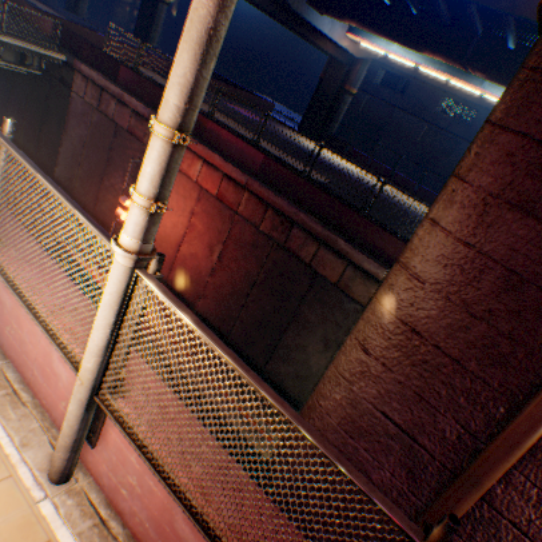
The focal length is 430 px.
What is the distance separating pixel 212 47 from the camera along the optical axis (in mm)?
2254

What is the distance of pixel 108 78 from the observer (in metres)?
20.0

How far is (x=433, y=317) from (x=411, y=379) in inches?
22.5

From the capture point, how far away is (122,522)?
3.52 m

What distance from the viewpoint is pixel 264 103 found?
4028 cm

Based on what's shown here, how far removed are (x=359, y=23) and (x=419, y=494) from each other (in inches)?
1061

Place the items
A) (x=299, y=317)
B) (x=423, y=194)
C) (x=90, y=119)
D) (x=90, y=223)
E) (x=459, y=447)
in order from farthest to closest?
(x=423, y=194) → (x=90, y=119) → (x=299, y=317) → (x=459, y=447) → (x=90, y=223)

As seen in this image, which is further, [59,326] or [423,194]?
[423,194]

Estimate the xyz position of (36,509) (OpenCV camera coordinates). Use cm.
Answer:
(-191, 195, 338)

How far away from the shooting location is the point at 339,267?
13.8 m

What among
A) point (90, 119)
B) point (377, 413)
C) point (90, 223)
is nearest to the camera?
point (90, 223)

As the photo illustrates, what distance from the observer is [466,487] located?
3016 millimetres

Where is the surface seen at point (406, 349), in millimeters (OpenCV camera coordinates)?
(1130, 661, 3537)

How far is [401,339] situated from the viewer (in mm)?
3561

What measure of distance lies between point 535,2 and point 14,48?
66.4 ft

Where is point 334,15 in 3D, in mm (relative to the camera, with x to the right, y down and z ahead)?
(3803, -15239, 26429)

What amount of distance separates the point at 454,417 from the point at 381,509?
1.68 meters

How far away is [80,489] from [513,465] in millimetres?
3530

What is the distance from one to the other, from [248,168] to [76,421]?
531 inches

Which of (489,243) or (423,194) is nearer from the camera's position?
(489,243)

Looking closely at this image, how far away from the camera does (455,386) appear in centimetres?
333

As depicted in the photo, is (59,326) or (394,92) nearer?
(59,326)

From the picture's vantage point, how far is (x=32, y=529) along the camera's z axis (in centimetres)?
324
